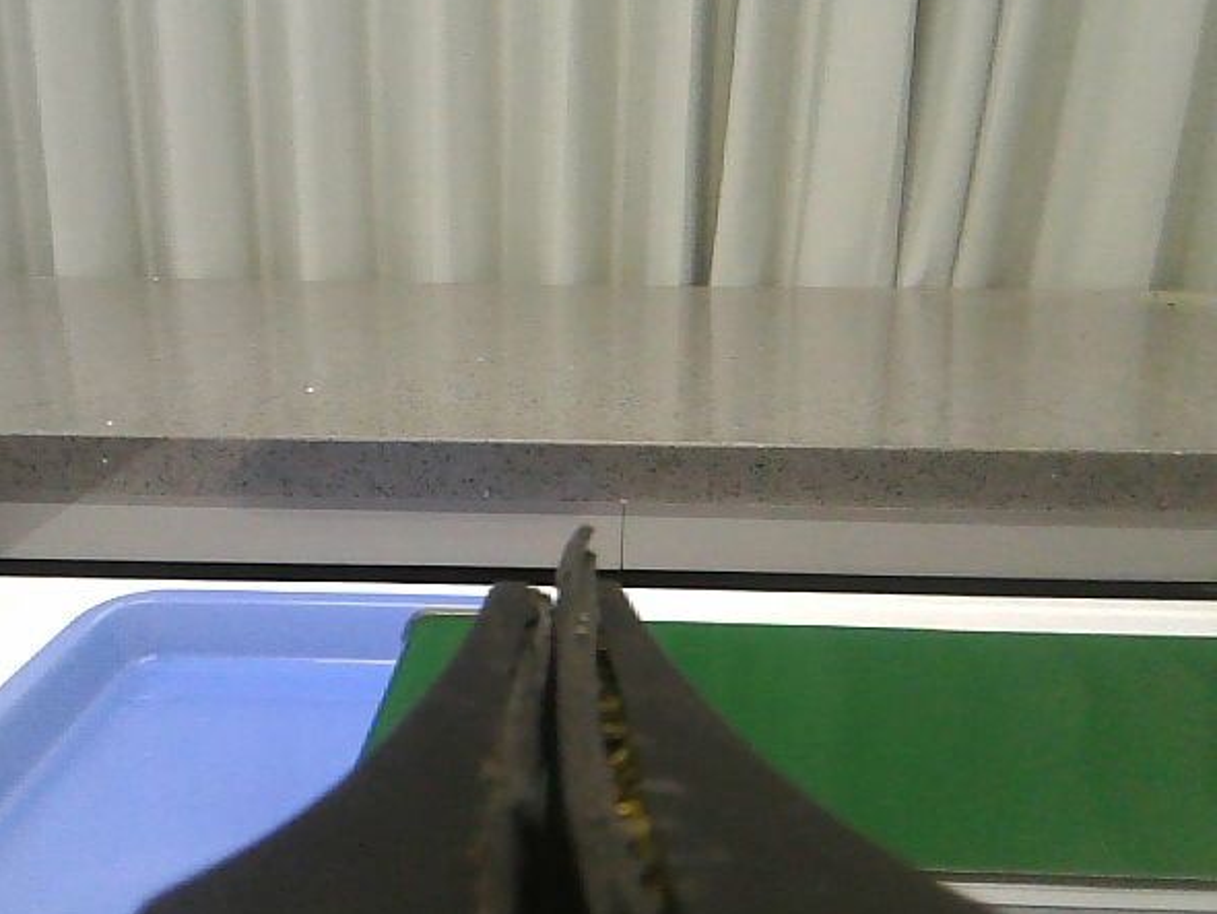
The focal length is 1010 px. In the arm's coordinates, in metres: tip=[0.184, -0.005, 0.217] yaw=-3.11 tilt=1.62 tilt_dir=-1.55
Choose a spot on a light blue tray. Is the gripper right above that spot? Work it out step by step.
Light blue tray: pixel (147, 712)
Spot straight below the gripper: below the image
Gap right in the image ≈ -0.182 m
Gap up in the image ≈ 0.313 m
Image right, in the arm's axes = (cos(yaw), sin(yaw)) = (cos(-3.11), sin(-3.11)) = (-1.000, -0.032)
Image up, in the arm's axes = (-sin(yaw), cos(yaw)) = (0.032, -1.000)
Move = gap right · image right + gap up · image up = -0.182 · (-1.000, -0.032) + 0.313 · (0.032, -1.000) = (0.192, -0.307) m
New position = tip + move = (0.184, -0.005) + (0.192, -0.307) = (0.376, -0.312) m
Length of the move = √(0.192² + (-0.307)²) = 0.362 m
Lined up (within 0.02 m)? 0.362 ≥ 0.02, so no
